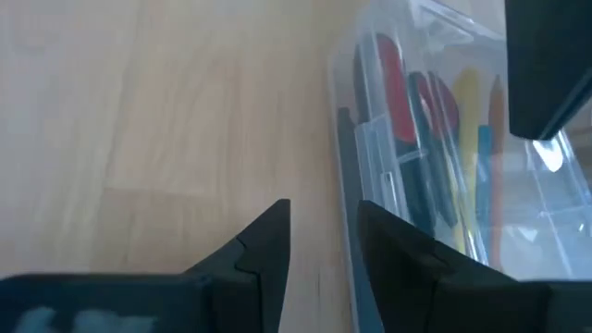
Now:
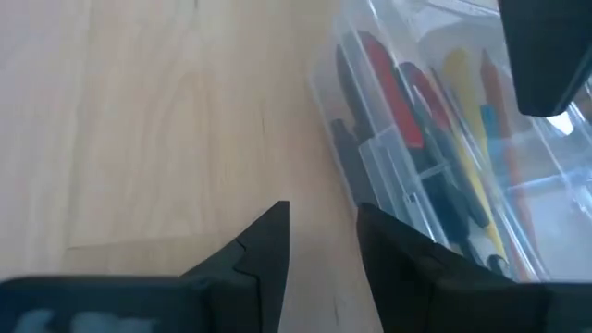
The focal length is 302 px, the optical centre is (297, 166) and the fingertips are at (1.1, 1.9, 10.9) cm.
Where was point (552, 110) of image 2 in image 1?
[540, 133]
